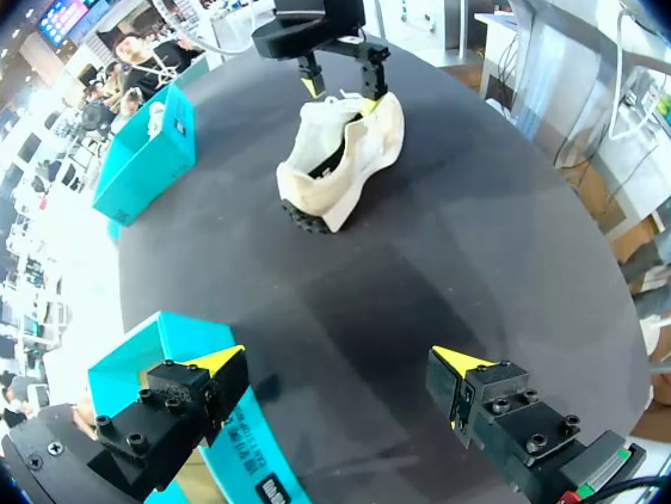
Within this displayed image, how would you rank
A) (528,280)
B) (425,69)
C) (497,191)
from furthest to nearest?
(425,69), (497,191), (528,280)

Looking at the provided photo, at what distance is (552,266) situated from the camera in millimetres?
276

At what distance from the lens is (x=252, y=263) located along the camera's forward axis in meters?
0.39

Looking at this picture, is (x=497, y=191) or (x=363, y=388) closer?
(x=363, y=388)

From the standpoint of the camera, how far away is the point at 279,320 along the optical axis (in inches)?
13.68

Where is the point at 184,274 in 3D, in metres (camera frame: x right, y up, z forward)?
(-0.288, -0.041, 0.420)

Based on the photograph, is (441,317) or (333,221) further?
(333,221)

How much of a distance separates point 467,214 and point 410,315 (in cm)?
17.3

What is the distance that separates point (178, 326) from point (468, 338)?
0.36 meters

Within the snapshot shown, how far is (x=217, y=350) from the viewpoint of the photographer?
0.30 m

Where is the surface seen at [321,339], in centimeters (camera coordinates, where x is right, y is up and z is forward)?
(-1.9, -11.8, 32.6)

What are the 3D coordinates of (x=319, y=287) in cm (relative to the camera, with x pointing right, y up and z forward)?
(-2.3, -4.9, 35.2)

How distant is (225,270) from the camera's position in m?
0.40

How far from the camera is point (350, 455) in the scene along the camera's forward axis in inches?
10.19

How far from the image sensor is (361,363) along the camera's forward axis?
0.995 ft

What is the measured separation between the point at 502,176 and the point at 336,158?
277 mm

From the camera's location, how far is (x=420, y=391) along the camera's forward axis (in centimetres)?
27.3

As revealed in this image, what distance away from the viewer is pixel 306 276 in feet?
1.19

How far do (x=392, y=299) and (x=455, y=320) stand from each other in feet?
0.30

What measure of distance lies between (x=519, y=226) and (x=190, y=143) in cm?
73.8

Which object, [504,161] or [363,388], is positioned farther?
[504,161]

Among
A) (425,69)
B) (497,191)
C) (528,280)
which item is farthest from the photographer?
(425,69)

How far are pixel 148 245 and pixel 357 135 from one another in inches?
20.45
